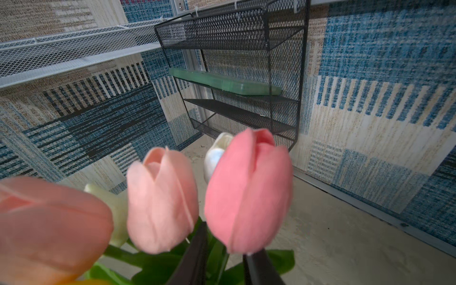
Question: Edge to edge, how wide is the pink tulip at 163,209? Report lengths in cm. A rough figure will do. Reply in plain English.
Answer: Edge to edge, the pink tulip at 163,209 spans 3 centimeters.

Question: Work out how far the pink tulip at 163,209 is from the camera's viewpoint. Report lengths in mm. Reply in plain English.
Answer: The pink tulip at 163,209 sits 70 millimeters from the camera.

